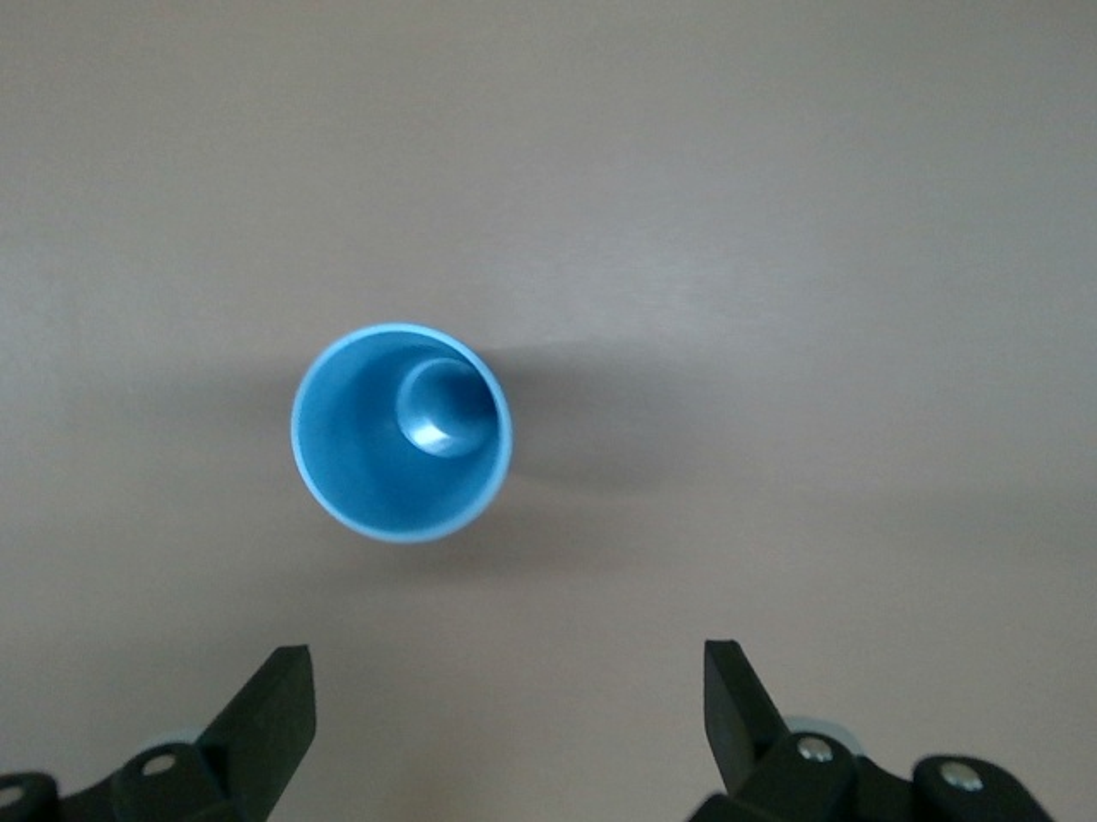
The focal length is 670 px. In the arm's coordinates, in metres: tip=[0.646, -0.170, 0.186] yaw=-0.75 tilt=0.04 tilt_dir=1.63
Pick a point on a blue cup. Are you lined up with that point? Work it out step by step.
Blue cup: at (401, 435)
Spot straight below the gripper: (540, 492)
Error right in the picture ≈ -0.073 m
Error up in the picture ≈ 0.032 m
Picture right, in the arm's axes = (cos(yaw), sin(yaw)) = (cos(-0.75), sin(-0.75)) = (0.732, -0.682)
Picture up, in the arm's axes = (-sin(yaw), cos(yaw)) = (0.682, 0.732)
Move = error right × picture right + error up × picture up = -0.073 × (0.732, -0.682) + 0.032 × (0.682, 0.732) = (-0.032, 0.073) m
Target = tip + move = (0.646, -0.170) + (-0.032, 0.073) = (0.614, -0.097) m
Distance to move = √((-0.032)² + 0.073²) = 0.080 m
Lined up (within 0.02 m)? 0.080 ≥ 0.02, so no
